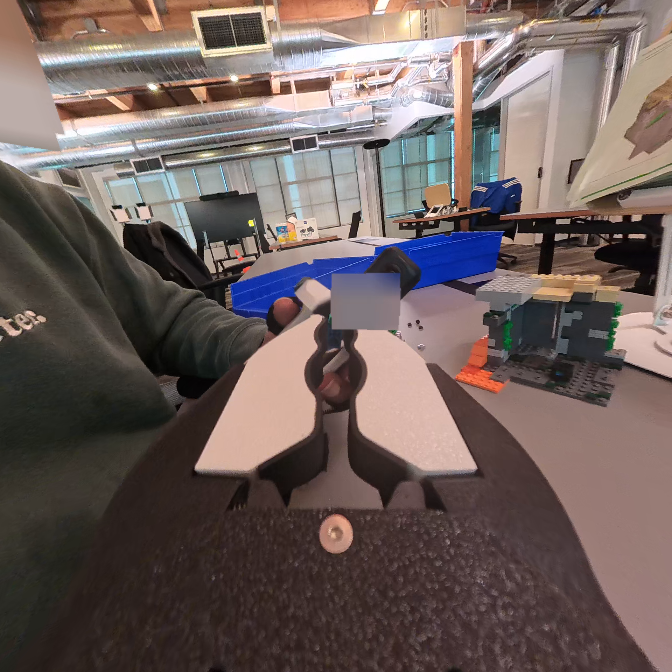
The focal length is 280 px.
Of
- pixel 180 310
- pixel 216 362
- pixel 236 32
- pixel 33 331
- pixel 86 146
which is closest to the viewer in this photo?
pixel 33 331

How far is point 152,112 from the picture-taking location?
4397mm

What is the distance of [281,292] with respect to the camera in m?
0.719

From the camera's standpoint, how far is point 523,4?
3.432 m

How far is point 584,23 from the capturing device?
3164mm

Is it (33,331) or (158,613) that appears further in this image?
(33,331)

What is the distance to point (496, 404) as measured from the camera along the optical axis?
0.930 ft

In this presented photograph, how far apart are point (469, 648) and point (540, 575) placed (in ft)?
0.055

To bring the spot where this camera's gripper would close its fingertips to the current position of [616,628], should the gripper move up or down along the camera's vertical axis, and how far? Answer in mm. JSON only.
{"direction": "down", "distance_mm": 53}

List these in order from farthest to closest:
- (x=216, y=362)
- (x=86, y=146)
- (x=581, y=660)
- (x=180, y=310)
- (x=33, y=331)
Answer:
(x=86, y=146) → (x=180, y=310) → (x=216, y=362) → (x=33, y=331) → (x=581, y=660)

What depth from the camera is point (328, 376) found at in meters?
0.199

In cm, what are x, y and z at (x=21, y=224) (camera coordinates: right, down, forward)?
(-27.3, -9.7, 24.4)

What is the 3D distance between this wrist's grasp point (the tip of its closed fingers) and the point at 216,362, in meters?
0.246

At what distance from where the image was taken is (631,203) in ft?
1.055

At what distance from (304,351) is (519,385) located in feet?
0.977

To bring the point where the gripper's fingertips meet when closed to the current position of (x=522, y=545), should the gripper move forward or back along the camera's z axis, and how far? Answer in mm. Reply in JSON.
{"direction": "back", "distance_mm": 93}

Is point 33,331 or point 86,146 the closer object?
point 33,331

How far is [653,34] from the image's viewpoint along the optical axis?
130.53 inches

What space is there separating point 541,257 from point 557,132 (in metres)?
3.274

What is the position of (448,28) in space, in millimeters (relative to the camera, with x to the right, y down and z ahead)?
(1259, -3434, 3145)

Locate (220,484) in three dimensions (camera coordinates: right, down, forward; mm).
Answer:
(-25, 32, 61)

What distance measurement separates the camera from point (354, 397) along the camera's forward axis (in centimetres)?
8.3

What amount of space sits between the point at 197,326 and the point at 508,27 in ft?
16.838

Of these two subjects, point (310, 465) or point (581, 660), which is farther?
point (310, 465)

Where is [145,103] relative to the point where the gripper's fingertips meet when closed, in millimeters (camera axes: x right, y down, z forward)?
(-3071, -3752, 4407)

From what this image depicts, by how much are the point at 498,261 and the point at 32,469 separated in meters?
4.714

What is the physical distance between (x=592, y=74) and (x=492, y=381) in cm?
604.6
